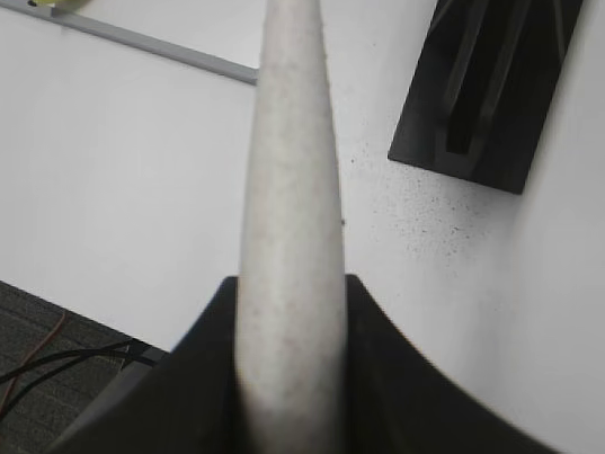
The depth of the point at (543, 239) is 31.3 centimeters.
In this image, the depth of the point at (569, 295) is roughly 30.8 centimeters.
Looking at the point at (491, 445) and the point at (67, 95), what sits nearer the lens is the point at (491, 445).
